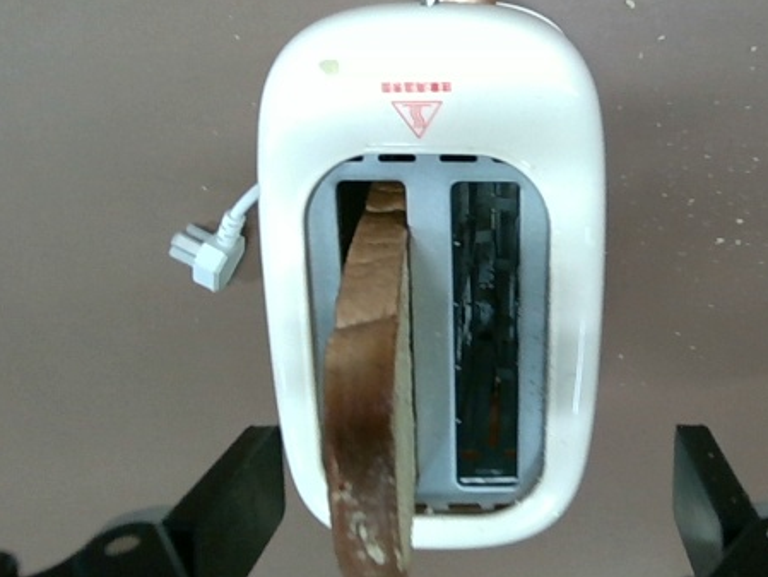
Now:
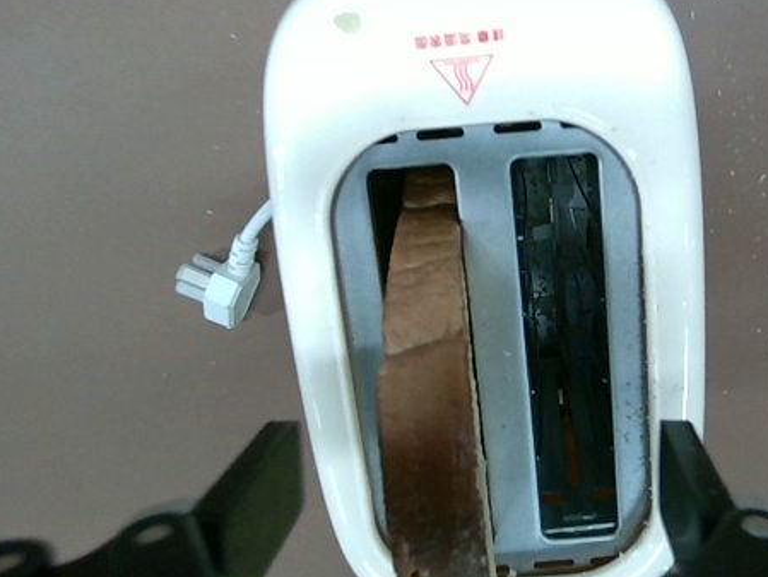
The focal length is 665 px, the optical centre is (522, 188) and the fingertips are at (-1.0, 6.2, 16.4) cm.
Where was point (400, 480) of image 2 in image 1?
[336, 419]
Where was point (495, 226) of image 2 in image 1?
[435, 233]
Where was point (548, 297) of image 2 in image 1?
[490, 289]
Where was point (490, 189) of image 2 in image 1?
[433, 204]
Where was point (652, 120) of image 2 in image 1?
[565, 163]
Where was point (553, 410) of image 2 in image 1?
[483, 383]
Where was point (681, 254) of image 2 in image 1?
[582, 269]
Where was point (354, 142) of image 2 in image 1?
[328, 159]
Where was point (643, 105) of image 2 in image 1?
[559, 151]
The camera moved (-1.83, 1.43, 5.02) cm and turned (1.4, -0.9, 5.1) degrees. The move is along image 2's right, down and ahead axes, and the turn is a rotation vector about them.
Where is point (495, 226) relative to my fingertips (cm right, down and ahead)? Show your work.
In image 1: (435, 233)
Lens distortion: small
Corrected for the turn = (435, 233) rotated by (-1.4, 0.9, -5.1) degrees = (450, 256)
Disparity in x = 450 - 495 = -45 px
Pixels from centre = 450 - 522 = -72 px
Depth = (focal length · move right - pixels from centre · move ahead) / disparity = (665 · (-1.83) - (-72) · 5.02) / (-45) = (-1216.95 - (-361.44)) / (-45) = -855.51 / (-45) = 19.0 cm
Right of the camera = (x - centre x) · depth / focal length = (495 - 522) · 19.0 / 665 = -0.8 cm
Down from the camera = (y - centre y) · depth / focal length = (226 - 188) · 19.0 / 665 = 1.1 cm
From the fingertips = (right, down, depth) - fingertips = (-0.8, 1.1, 19.0) - (-1.0, 6.2, 16.4) = (0.2, -5.1, 2.6) cm
Would the fingertips close on that exact spot? no
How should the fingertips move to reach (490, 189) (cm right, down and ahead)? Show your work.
In image 1: (433, 204)
Lens distortion: small
Corrected for the turn = (433, 204) rotated by (-1.4, 0.9, -5.1) degrees = (446, 228)
Disparity in x = 446 - 490 = -44 px
Pixels from centre = 446 - 522 = -76 px
Depth = (focal length · move right - pixels from centre · move ahead) / disparity = (665 · (-1.83) - (-76) · 5.02) / (-44) = (-1216.95 - (-381.52)) / (-44) = -835.43 / (-44) = 19.0 cm
Right of the camera = (x - centre x) · depth / focal length = (490 - 522) · 19.0 / 665 = -0.9 cm
Down from the camera = (y - centre y) · depth / focal length = (189 - 188) · 19.0 / 665 = 0.0 cm
From the fingertips = (right, down, depth) - fingertips = (-0.9, 0.0, 19.0) - (-1.0, 6.2, 16.4) = (0.1, -6.2, 2.6) cm
Would the fingertips close on that exact spot? no
